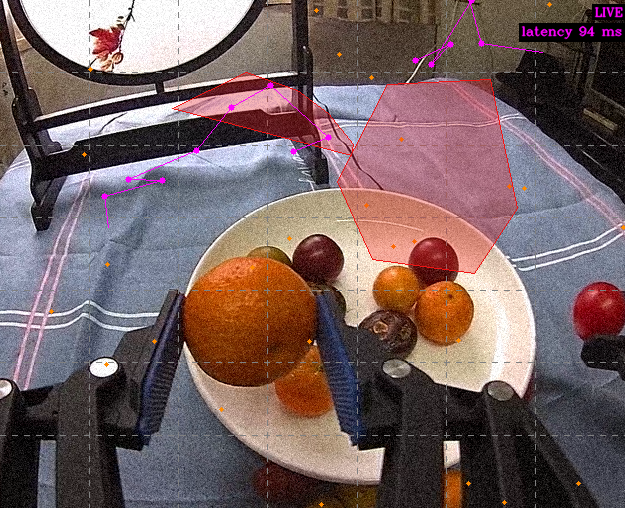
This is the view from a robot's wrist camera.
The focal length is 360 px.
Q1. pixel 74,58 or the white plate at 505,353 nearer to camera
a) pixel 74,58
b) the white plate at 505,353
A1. b)

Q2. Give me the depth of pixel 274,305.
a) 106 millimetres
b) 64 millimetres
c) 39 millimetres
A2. a)

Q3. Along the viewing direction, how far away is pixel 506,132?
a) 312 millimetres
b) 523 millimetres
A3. b)

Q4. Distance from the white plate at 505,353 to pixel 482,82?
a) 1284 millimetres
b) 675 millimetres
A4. a)

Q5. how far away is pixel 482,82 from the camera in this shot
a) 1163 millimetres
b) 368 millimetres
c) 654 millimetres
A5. a)

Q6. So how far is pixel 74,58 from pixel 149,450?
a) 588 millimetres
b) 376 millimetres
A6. b)

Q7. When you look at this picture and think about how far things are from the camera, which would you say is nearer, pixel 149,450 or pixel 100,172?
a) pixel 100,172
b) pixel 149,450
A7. b)

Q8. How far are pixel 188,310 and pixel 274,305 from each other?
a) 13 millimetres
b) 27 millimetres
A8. b)

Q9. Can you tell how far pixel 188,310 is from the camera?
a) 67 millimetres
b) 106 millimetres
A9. b)

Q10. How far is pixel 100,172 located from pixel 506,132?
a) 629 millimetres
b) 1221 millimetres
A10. a)

